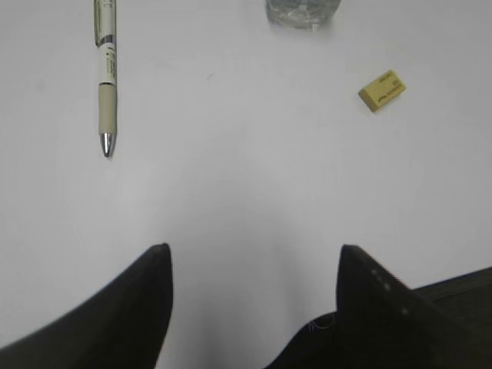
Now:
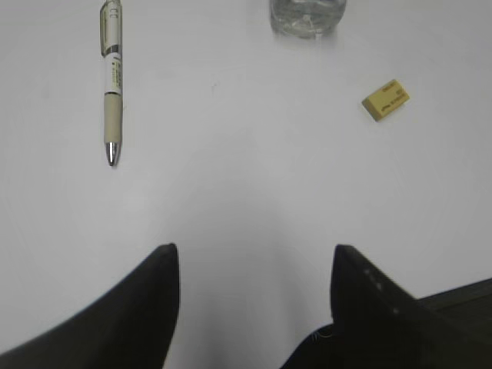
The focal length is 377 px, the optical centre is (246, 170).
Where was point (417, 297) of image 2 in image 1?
[414, 287]
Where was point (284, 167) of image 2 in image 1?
[280, 159]
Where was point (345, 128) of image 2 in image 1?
[342, 119]
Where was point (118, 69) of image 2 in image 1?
[112, 59]
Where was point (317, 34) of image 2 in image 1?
[313, 24]
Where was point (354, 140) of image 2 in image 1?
[351, 131]
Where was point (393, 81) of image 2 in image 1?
[390, 72]
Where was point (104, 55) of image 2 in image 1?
[98, 45]
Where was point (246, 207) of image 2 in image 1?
[243, 199]
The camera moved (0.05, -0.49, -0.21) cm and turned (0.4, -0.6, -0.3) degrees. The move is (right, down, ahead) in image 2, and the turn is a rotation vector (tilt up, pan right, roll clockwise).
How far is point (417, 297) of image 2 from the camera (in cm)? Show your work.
In image 1: (414, 287)
Lens distortion: small
Corrected for the turn = (414, 287) rotated by (-0.4, 0.6, 0.3) degrees = (419, 291)
Disparity in y = 291 − 297 = -6 px, too small to triangulate
Depth by eye ≈ 29.0 cm
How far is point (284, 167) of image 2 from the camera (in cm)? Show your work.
In image 1: (280, 159)
Lens distortion: small
Corrected for the turn = (280, 159) rotated by (-0.4, 0.6, 0.3) degrees = (284, 162)
Disparity in y = 162 − 167 = -5 px, too small to triangulate
Depth by eye ≈ 29.8 cm
